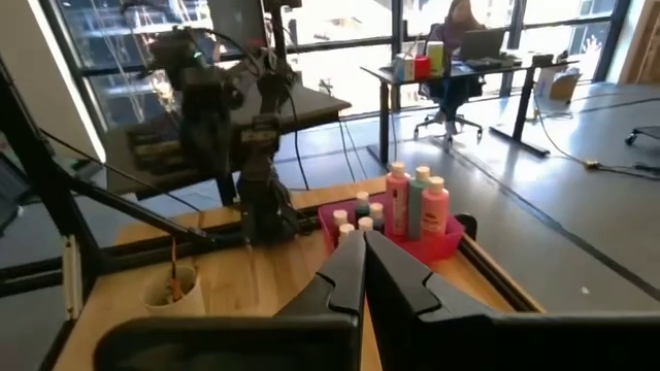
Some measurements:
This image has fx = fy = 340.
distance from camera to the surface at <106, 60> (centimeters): 304.1
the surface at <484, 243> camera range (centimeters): 196.0
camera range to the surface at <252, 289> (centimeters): 62.6
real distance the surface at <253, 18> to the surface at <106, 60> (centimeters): 285.9
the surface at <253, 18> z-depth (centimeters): 98.0
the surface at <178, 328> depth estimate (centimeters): 3.5
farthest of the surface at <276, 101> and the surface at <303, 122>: surface at <303, 122>
